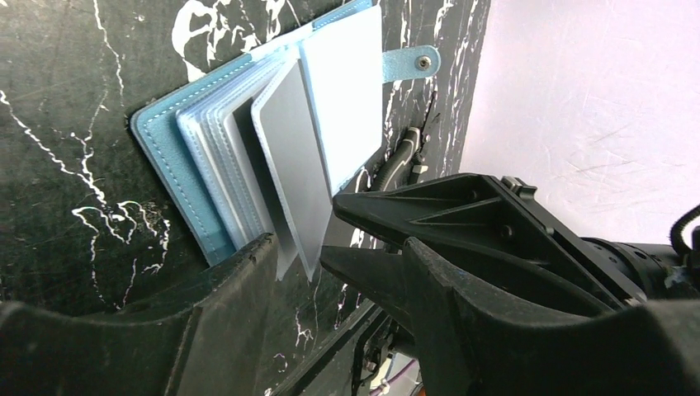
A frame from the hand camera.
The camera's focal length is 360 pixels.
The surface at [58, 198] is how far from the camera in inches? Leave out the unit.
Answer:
3.9
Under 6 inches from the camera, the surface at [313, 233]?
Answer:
No
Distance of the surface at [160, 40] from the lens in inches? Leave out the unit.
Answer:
4.5
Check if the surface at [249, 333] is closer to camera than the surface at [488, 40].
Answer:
Yes
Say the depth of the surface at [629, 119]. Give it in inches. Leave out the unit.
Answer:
19.9
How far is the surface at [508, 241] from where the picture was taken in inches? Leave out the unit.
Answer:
6.4
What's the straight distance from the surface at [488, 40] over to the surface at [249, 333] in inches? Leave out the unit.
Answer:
23.7
